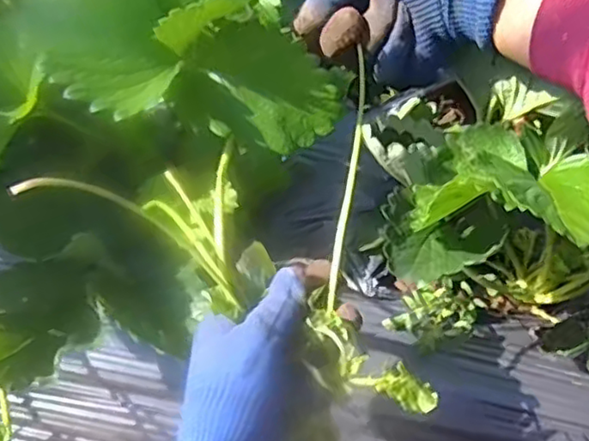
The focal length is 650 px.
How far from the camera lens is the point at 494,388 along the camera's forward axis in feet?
1.411

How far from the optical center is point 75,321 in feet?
1.354

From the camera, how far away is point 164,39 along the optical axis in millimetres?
341

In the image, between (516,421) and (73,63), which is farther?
(516,421)

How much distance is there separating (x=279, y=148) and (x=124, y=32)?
103mm

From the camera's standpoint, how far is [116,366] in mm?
474

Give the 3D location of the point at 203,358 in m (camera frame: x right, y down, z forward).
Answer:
(-0.044, 0.068, 0.327)

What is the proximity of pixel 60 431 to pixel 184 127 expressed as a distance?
0.902 feet

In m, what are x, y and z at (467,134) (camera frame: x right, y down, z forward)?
(0.103, -0.051, 0.381)

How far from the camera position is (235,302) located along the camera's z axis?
34.5 centimetres

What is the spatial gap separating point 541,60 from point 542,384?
221 millimetres

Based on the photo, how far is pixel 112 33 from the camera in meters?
0.361

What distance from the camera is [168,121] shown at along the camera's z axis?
35.0cm

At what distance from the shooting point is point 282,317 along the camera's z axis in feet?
1.109

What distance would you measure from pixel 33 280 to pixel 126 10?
0.581 ft

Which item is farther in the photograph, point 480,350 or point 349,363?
point 480,350

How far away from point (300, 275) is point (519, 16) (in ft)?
0.596

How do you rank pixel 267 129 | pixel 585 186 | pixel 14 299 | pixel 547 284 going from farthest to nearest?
pixel 547 284
pixel 14 299
pixel 267 129
pixel 585 186

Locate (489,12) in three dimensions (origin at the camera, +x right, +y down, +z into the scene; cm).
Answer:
(10.7, -11.4, 34.9)

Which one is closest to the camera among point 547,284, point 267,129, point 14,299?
point 267,129

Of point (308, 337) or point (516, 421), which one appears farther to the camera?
point (516, 421)

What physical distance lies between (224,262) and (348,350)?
0.080 metres

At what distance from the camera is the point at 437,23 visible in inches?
14.67
